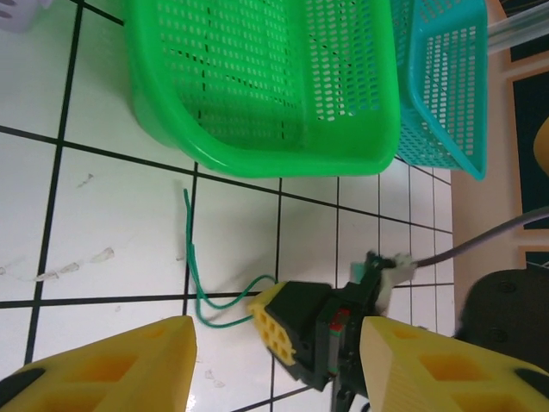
what is distance of the surface at (63,115) to the camera
Use centimeters.
21.8 centimeters.
What depth would a depth sensor at the camera report for the surface at (516,210)? Use centimeters.
66.6 centimeters.
From the camera's point of view, which is nearer: the surface at (101,369) or the surface at (408,188)?
The surface at (101,369).
Which of the surface at (493,20) and the surface at (236,222) is at the greater distance from the camera?
The surface at (493,20).
What's the distance to the surface at (162,292) from the camera position? Use centimeters.
25.5 centimeters.
Give the 3D distance separating the surface at (493,20) and the surface at (162,292). Use centimeters.
82.2 centimeters.
